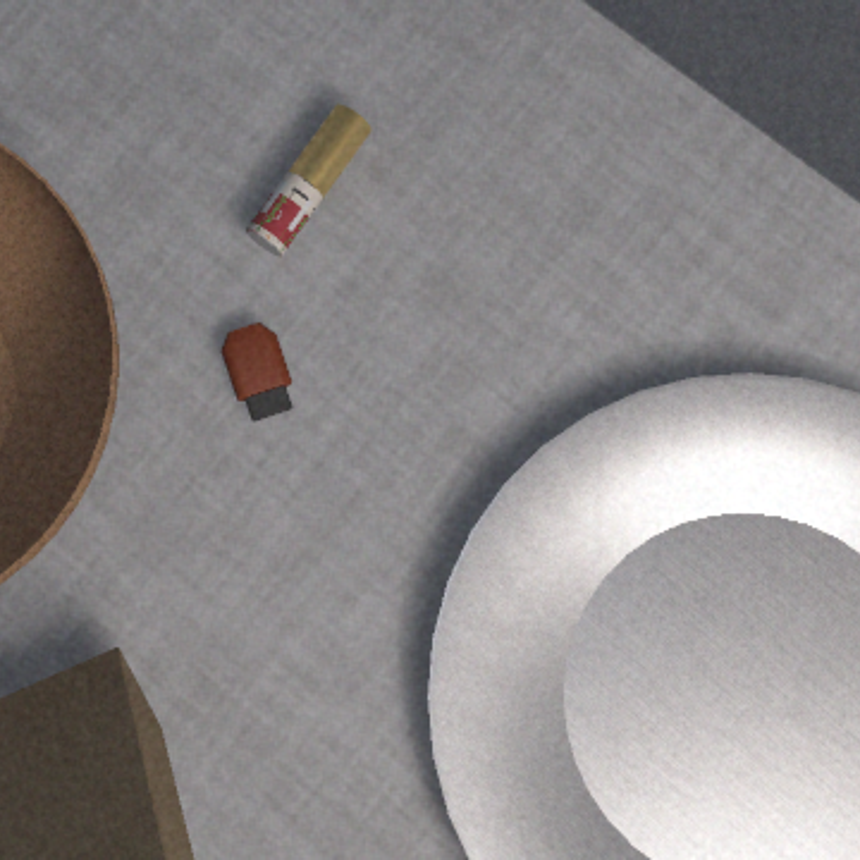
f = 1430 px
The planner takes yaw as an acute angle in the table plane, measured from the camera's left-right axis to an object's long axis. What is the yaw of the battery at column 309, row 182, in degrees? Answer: 56°
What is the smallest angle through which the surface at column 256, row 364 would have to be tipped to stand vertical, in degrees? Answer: 90°
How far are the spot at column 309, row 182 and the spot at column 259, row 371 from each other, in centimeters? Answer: 7.9 cm
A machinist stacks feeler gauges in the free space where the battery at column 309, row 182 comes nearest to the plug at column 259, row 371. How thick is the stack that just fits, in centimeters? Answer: 2.9 cm
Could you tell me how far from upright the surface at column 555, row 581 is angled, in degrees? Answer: 73°
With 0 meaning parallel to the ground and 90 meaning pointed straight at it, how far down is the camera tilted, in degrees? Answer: 80°
